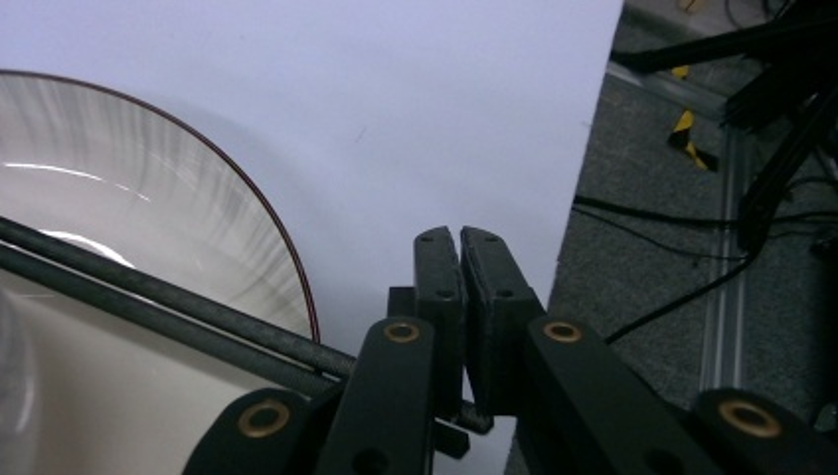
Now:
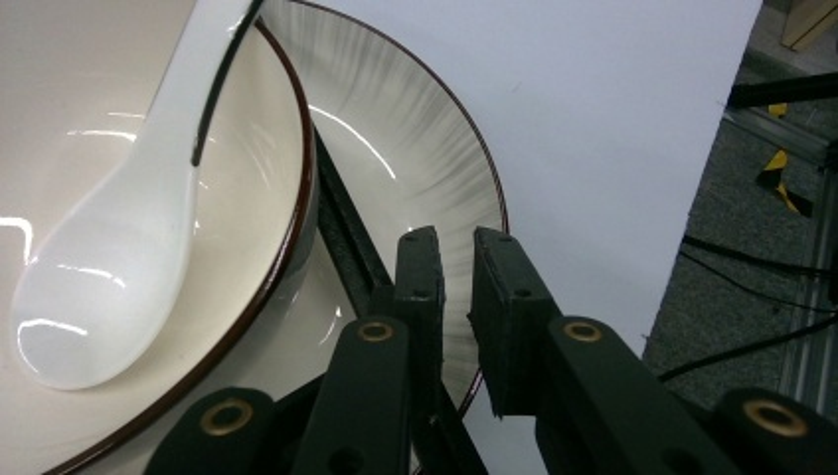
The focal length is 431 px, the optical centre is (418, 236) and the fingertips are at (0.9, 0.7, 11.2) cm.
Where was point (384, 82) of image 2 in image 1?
[176, 165]
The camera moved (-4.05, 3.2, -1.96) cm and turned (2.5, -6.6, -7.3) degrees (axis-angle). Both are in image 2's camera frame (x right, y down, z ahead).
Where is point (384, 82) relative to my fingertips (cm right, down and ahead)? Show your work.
Match in image 1: (176, 165)
Lens distortion: small
With the camera's turn undone = (176, 165) rotated by (-2.5, 6.6, 7.3) degrees = (248, 162)
Shift in x = 248 - 384 = -136 px
Pixels from centre = 248 - 418 = -170 px
Depth = (focal length × move right - pixels from centre × move ahead) / shift = (431 × (-4.05) - (-170) × (-1.96)) / (-136) = (-1745.55 - 333.2) / (-136) = -2078.75 / (-136) = 15.3 cm
Right of the camera = (x - centre x) × depth / focal length = (384 - 418) × 15.3 / 431 = -1.2 cm
Down from the camera = (y - centre y) × depth / focal length = (82 - 236) × 15.3 / 431 = -5.5 cm
From the fingertips = (right, down, depth) - fingertips = (-1.2, -5.5, 15.3) - (0.9, 0.7, 11.2) = (-2.1, -6.2, 4.1) cm
Between the fingers? no
